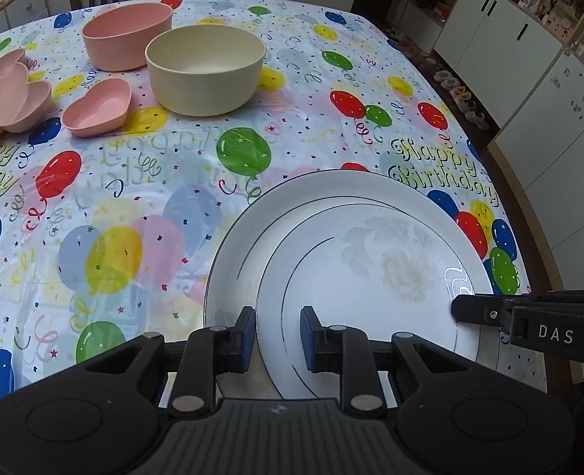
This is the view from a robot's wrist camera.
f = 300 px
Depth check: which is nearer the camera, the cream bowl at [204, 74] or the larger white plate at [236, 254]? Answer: Comparing the cream bowl at [204, 74] with the larger white plate at [236, 254], the nearer to the camera is the larger white plate.
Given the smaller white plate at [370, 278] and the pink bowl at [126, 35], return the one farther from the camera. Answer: Seen from the camera, of the smaller white plate at [370, 278] and the pink bowl at [126, 35] the further one is the pink bowl.
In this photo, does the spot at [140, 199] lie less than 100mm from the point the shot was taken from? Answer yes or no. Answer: no
